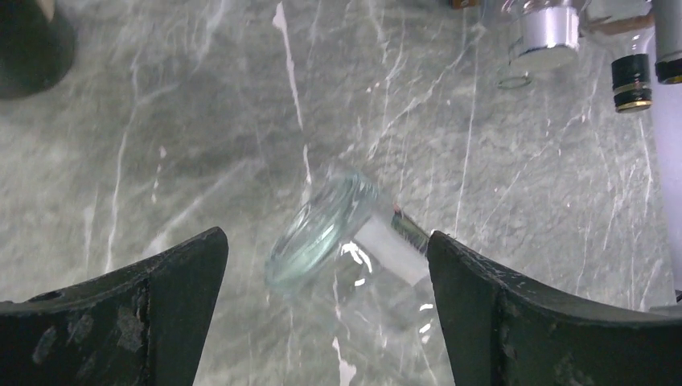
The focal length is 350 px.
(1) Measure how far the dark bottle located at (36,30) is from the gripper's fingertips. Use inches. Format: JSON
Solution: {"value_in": 6.4}
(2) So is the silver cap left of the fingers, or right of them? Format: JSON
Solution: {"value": "right"}
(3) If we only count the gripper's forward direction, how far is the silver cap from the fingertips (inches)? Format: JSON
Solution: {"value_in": 3.7}
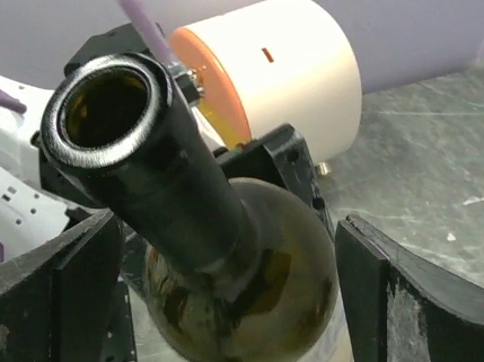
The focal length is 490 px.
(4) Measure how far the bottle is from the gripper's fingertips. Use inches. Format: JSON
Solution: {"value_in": 1.1}
